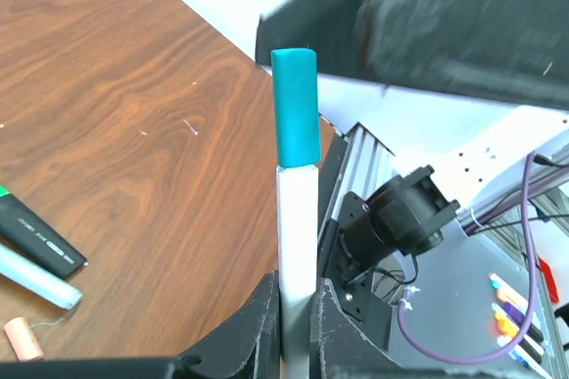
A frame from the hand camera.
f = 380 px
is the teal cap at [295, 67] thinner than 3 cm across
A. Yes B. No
A.
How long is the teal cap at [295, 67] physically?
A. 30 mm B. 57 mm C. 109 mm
A.
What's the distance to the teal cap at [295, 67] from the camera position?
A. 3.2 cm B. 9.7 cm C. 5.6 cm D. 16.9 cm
B.
